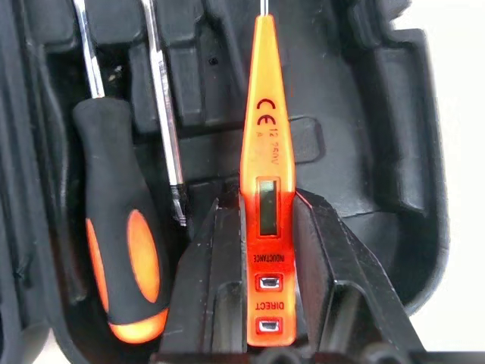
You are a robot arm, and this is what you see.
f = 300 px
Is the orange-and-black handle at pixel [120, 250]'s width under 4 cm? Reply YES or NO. YES
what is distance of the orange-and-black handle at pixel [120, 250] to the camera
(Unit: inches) 3.8 in
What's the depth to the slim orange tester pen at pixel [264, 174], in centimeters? 9.0 cm
